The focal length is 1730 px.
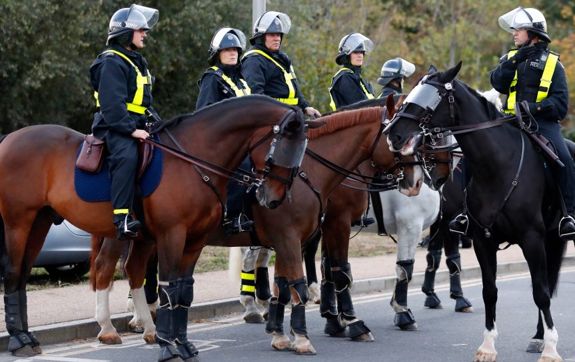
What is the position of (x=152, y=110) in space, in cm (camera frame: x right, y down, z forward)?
(-128, -67, 1643)

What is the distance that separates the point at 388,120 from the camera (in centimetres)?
1594

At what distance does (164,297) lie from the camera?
591 inches

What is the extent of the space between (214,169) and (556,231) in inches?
137

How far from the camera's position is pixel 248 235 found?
1674 centimetres

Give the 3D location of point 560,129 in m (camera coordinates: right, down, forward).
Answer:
(2.59, -0.49, 16.37)

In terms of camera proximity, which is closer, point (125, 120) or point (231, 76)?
point (125, 120)

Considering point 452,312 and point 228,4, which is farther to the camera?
point 228,4

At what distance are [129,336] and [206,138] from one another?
3506 millimetres

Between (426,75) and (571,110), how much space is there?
57120 mm

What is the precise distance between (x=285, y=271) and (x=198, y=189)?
1.39m

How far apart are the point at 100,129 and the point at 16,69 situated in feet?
58.5

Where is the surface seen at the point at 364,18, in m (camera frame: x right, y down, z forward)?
(3.03, -6.41, 68.09)

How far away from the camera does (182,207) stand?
1489 cm

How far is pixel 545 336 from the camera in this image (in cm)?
1497

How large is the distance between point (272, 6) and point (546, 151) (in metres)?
29.9

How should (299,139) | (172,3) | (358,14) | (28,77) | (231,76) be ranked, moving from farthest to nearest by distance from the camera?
1. (358,14)
2. (172,3)
3. (28,77)
4. (231,76)
5. (299,139)

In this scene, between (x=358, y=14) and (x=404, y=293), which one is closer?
(x=404, y=293)

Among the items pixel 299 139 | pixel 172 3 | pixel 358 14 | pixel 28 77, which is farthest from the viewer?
pixel 358 14

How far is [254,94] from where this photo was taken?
51.2 ft

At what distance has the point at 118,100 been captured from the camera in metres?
15.1

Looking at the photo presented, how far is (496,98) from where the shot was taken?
70.8 feet

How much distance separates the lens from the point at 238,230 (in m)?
16.2
